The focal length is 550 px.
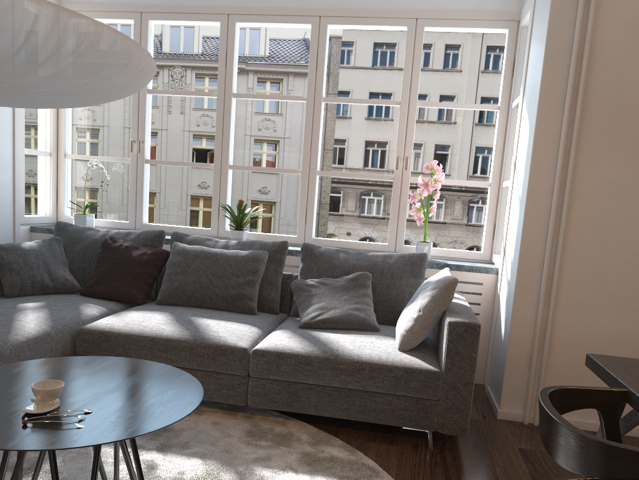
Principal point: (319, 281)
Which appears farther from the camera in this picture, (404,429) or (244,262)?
(244,262)

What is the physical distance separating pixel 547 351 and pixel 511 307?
305 mm

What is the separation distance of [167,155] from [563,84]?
62.7 metres

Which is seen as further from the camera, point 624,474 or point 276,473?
point 276,473

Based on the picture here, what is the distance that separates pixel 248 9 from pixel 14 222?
2311mm

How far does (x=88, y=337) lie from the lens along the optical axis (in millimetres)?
2901

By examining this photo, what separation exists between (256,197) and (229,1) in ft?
187

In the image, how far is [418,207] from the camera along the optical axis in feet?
13.1

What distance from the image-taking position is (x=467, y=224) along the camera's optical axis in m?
54.9

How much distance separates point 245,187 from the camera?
6048 centimetres

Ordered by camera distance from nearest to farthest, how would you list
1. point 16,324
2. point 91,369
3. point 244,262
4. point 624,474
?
point 624,474 < point 91,369 < point 16,324 < point 244,262

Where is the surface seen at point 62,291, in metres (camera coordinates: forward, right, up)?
(3.56, -1.66, -0.06)

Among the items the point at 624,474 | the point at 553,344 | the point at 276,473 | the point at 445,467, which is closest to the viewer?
the point at 624,474

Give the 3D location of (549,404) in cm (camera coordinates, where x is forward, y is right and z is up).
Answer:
(146, 61, -32)

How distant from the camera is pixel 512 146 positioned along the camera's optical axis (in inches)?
506

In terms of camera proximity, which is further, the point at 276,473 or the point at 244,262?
the point at 244,262

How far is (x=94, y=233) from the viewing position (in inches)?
151

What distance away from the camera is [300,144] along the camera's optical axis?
58.7 metres

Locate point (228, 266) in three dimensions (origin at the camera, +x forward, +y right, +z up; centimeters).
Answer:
(349, -57, 9)

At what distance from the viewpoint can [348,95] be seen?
57.8 metres

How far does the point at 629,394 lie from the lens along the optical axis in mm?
1625

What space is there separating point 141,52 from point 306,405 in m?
1.73

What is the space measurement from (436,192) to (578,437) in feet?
186
